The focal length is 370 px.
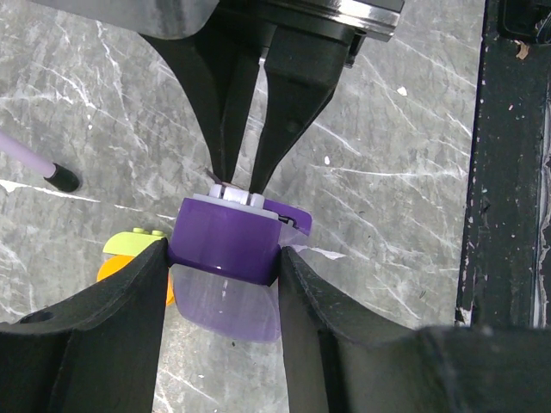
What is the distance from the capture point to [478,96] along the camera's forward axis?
1.264ft

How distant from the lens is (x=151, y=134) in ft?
1.13

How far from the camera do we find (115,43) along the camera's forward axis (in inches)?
14.22

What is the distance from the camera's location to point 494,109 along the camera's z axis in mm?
382

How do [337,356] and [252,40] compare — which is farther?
[252,40]

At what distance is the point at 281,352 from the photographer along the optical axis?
12.38 inches

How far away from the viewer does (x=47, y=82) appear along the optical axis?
34.5 centimetres

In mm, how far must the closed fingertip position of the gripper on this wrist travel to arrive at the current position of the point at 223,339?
190

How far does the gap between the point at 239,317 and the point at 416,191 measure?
26.2 centimetres

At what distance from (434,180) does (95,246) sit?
31.7 centimetres

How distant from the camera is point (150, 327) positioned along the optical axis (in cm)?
10.2

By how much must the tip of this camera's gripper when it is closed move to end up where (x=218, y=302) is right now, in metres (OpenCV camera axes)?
(-0.003, 0.019, -0.005)

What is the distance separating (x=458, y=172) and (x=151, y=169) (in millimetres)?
288

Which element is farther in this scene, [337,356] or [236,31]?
[236,31]

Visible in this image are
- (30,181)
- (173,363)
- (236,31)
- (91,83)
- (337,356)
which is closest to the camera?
(337,356)

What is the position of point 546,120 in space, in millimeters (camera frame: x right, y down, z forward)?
(260, -83, 380)

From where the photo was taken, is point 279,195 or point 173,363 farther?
point 279,195

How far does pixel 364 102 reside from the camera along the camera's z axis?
372mm

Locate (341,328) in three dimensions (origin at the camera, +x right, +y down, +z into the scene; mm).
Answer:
(12, 23, 72)

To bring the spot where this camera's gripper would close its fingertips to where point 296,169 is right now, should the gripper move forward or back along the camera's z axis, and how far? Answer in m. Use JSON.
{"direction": "forward", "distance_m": 0.203}

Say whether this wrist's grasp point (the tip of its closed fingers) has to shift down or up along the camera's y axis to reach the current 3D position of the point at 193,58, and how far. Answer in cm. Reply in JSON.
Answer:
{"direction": "up", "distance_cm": 6.9}

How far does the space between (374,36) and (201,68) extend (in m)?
0.06

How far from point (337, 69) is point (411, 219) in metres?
0.27

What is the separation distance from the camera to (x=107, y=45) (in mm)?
360

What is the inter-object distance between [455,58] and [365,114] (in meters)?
0.12

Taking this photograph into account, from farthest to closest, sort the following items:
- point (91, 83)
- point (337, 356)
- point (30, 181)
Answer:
1. point (91, 83)
2. point (30, 181)
3. point (337, 356)

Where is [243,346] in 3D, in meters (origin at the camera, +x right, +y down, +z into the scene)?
(-0.028, 0.118, 0.312)
